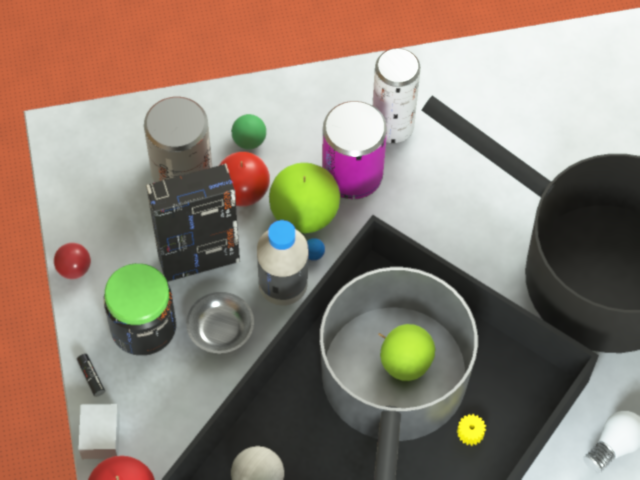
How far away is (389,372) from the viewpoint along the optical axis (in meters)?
1.832

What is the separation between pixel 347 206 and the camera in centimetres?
197.1

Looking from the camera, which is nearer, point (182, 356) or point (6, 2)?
point (182, 356)

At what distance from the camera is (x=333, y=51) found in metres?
2.967

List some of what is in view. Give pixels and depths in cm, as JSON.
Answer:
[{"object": "block", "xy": [99, 431], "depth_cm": 180.3}]

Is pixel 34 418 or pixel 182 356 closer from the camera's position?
pixel 182 356

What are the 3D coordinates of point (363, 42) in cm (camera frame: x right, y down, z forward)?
(7.8, -35.6, 297.7)

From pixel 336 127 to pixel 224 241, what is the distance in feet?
0.600

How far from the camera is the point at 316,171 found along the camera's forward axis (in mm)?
1909

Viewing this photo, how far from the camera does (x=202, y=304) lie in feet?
6.215

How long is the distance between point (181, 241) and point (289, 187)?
0.144 m

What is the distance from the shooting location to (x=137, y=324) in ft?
5.921

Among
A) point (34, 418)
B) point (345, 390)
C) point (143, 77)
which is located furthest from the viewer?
point (143, 77)

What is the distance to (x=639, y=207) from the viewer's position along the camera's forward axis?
6.416 feet

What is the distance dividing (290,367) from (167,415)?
5.84 inches

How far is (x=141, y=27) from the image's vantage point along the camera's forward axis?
2988 millimetres

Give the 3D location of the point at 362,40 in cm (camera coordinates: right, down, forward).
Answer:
(7.7, -35.9, 297.9)

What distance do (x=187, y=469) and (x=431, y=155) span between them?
1.646ft
